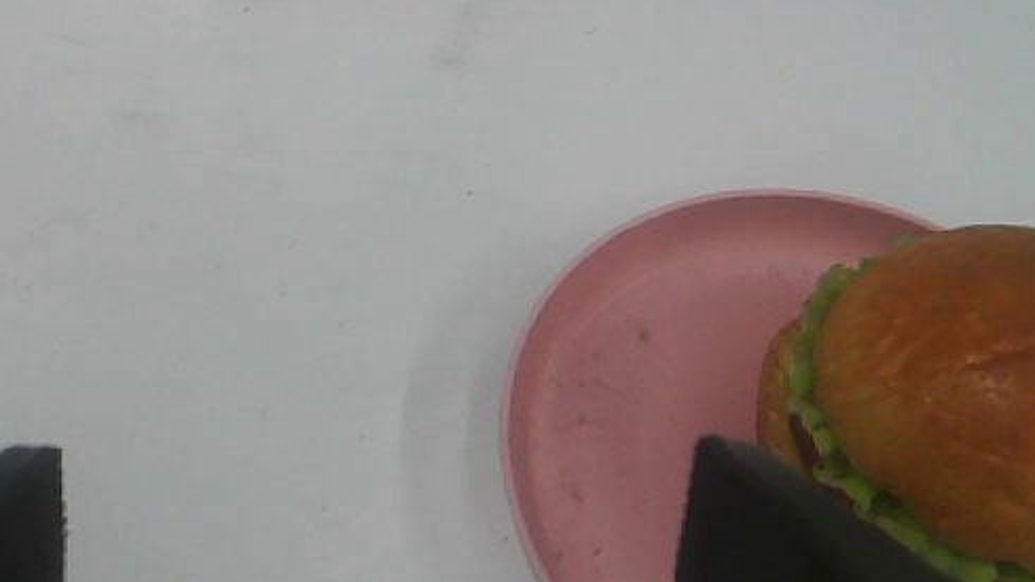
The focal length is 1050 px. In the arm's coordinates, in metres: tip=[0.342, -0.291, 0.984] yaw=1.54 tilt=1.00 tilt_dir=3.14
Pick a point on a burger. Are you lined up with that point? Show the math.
Burger: at (934, 392)
Going straight down, the gripper lands: below the image
Offset right in the image: about 0.139 m
Offset up in the image: about 0.081 m
Image right, in the arm's axes = (cos(yaw), sin(yaw)) = (cos(1.54), sin(1.54)) = (0.031, 1.000)
Image up, in the arm's axes = (-sin(yaw), cos(yaw)) = (-1.000, 0.031)
Move = offset right * image right + offset up * image up = 0.139 * (0.031, 1.000) + 0.081 * (-1.000, 0.031) = (-0.077, 0.142) m
New position = tip + move = (0.342, -0.291) + (-0.077, 0.142) = (0.265, -0.149) m
Length of the move = sqrt((-0.077)^2 + 0.142^2) = 0.162 m
Lined up (within 0.02 m)? 0.162 >= 0.02, so no
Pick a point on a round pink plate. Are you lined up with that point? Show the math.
Round pink plate: at (648, 392)
Going straight down, the gripper lands: below the image
Offset right in the image: about 0.095 m
Offset up in the image: about 0.134 m
Image right, in the arm's axes = (cos(yaw), sin(yaw)) = (cos(1.54), sin(1.54)) = (0.031, 1.000)
Image up, in the arm's axes = (-sin(yaw), cos(yaw)) = (-1.000, 0.031)
Move = offset right * image right + offset up * image up = 0.095 * (0.031, 1.000) + 0.134 * (-1.000, 0.031) = (-0.131, 0.099) m
New position = tip + move = (0.342, -0.291) + (-0.131, 0.099) = (0.211, -0.192) m
Length of the move = sqrt((-0.131)^2 + 0.099^2) = 0.164 m
Lined up (within 0.02 m)? 0.164 >= 0.02, so no
